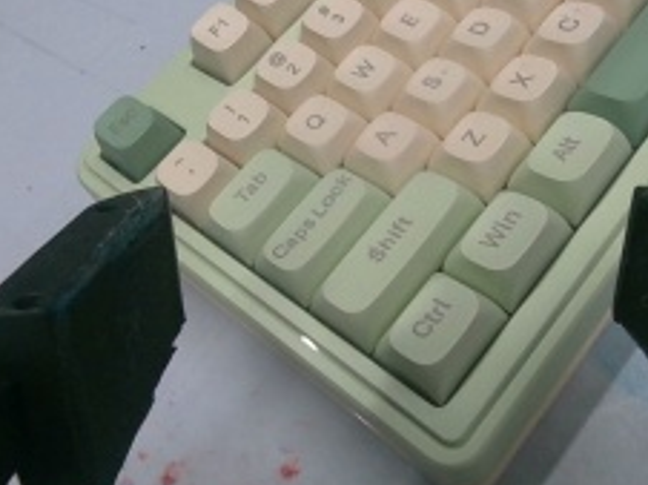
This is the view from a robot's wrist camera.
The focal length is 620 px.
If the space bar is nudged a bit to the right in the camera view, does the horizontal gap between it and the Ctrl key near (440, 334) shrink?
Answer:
No
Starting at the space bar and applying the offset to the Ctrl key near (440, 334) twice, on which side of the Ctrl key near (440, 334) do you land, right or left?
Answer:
Left
